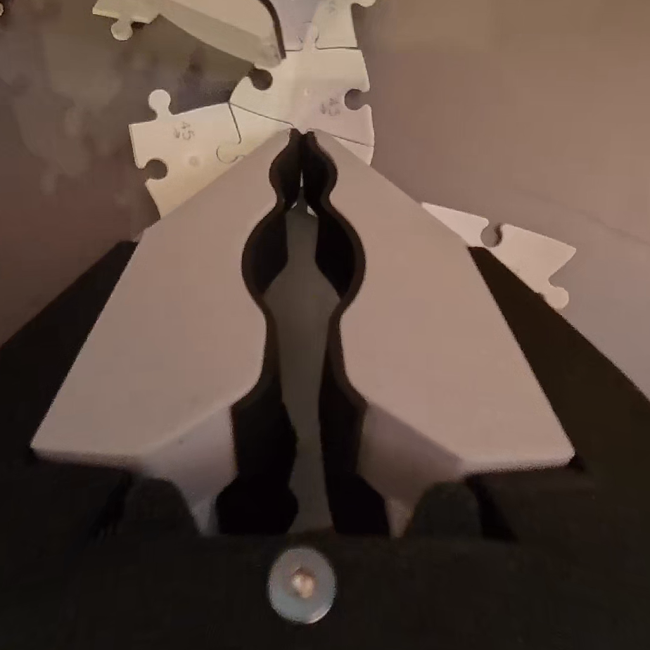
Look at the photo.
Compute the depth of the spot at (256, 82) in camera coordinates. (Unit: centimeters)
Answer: About 14.5 cm
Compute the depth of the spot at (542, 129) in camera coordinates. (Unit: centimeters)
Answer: About 14.6 cm
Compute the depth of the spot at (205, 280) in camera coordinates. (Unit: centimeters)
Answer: About 8.8 cm
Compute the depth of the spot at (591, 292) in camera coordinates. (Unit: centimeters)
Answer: About 15.2 cm
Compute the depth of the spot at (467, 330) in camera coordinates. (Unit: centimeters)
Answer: About 8.3 cm
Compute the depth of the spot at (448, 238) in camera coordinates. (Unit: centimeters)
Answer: About 9.8 cm
